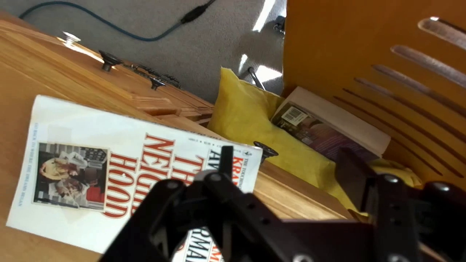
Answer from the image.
Operator: Length of the book @ [316, 121] (longest side)?
Robot: 0.171 m
Operator: Tell me the distance between the camera and the yellow pillow @ [246, 104].
Robot: 0.472 m
